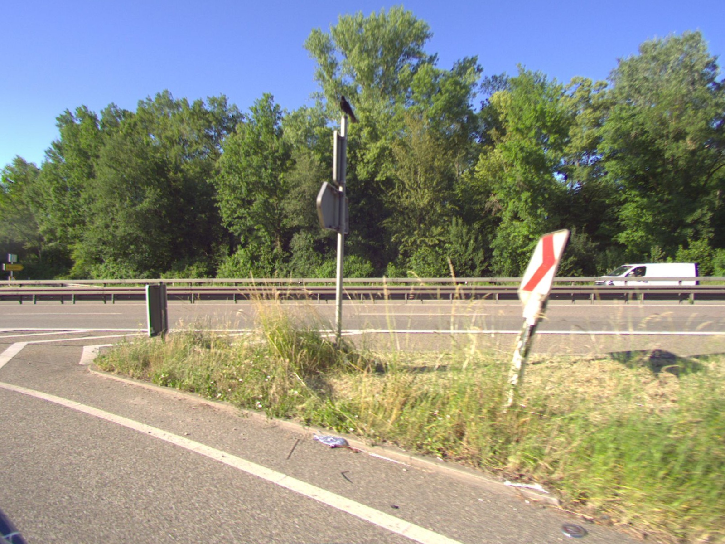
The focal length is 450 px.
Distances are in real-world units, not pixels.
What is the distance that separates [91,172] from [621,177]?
52291 mm

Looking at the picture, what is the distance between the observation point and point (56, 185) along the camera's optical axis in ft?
150

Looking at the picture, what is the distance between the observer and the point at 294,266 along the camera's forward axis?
40.6 metres

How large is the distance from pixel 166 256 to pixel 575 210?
4150cm

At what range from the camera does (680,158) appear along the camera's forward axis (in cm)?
4700

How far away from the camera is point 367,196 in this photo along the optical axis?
45.3 m

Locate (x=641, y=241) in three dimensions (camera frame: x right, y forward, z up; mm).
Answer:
(23420, 39771, 2461)

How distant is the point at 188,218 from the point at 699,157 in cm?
4935

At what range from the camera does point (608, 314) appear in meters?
13.7

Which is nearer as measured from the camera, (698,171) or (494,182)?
(494,182)

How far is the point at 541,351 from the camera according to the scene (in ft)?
27.1

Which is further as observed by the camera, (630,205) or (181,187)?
(181,187)

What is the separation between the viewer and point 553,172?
34.9 metres

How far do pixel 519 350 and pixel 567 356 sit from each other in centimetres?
82

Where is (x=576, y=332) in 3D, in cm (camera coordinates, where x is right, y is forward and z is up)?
(458, 1009, -126)

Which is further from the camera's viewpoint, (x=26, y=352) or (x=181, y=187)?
(x=181, y=187)

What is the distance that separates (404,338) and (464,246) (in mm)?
30125

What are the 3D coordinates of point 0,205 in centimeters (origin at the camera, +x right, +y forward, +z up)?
(-4787, 5672, 859)

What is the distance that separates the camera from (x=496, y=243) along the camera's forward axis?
45812 mm

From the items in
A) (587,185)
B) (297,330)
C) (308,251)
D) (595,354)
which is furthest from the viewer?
(587,185)

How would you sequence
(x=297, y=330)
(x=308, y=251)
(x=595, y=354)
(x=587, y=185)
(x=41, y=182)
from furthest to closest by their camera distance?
1. (x=41, y=182)
2. (x=587, y=185)
3. (x=308, y=251)
4. (x=297, y=330)
5. (x=595, y=354)

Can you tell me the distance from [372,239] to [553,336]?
34.2m

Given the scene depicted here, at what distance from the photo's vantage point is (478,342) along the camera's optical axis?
9.03m
